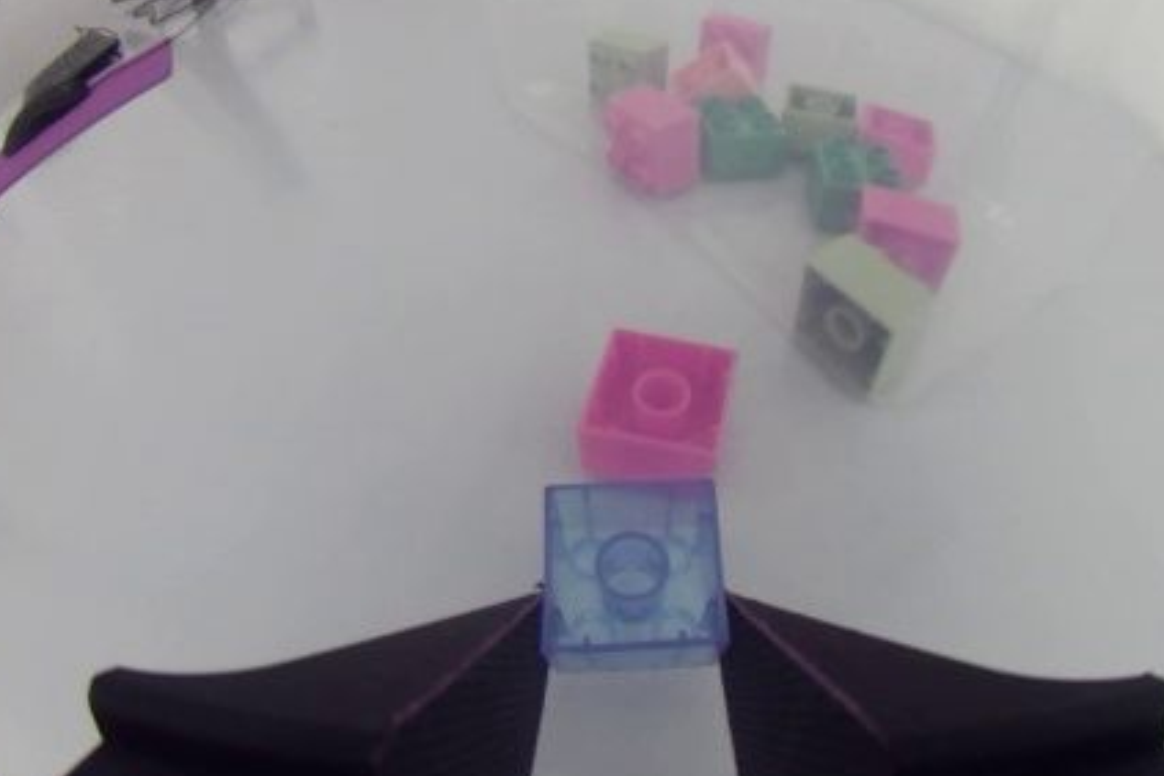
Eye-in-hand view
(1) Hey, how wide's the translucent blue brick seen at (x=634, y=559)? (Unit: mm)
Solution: Measured across, the translucent blue brick seen at (x=634, y=559) comes to 28 mm.
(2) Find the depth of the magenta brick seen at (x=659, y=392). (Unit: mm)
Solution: Seen from the camera, the magenta brick seen at (x=659, y=392) lies at a depth of 146 mm.
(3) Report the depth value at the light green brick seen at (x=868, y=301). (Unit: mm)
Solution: Looking through the camera, the light green brick seen at (x=868, y=301) is about 145 mm away.
